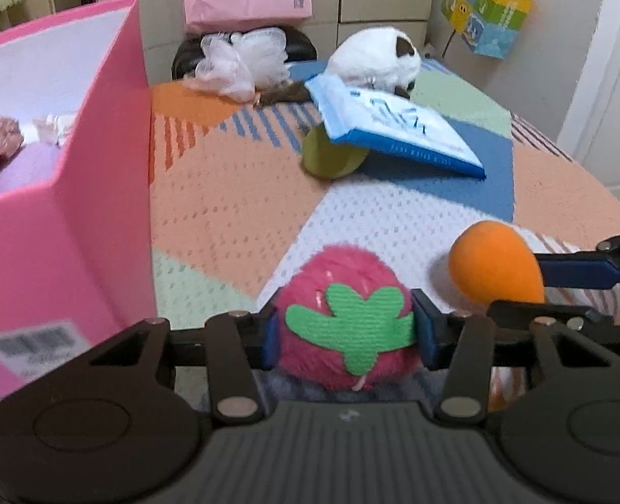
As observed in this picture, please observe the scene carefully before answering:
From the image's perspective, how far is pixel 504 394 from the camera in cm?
15.3

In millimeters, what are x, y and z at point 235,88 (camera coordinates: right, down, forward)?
(-69, -144, 315)

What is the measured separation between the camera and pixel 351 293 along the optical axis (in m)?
0.134

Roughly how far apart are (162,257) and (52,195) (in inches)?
5.15

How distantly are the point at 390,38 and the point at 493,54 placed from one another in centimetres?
72.6

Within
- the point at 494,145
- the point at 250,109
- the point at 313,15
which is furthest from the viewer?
the point at 313,15

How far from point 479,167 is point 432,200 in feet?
0.157

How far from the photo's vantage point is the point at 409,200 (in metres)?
0.243

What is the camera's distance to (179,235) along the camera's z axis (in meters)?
0.220

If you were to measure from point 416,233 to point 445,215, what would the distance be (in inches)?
1.08

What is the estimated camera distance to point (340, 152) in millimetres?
241

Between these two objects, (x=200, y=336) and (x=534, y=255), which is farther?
(x=534, y=255)

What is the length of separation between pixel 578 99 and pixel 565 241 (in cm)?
71.6

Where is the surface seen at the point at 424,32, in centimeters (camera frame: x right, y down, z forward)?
(39.1, -75.8, 112.8)

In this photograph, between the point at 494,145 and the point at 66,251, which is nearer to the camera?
the point at 66,251

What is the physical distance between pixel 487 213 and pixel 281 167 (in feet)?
0.481

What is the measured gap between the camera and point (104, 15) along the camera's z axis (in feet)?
0.823

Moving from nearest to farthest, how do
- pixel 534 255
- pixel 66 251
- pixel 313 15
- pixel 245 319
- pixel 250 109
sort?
1. pixel 66 251
2. pixel 245 319
3. pixel 534 255
4. pixel 250 109
5. pixel 313 15

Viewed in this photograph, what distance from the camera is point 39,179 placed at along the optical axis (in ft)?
0.655

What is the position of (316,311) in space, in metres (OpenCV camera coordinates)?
(0.002, 0.020, 0.130)

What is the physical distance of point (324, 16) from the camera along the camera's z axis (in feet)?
3.210

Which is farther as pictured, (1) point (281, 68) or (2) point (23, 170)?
(1) point (281, 68)

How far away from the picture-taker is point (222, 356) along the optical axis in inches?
3.30
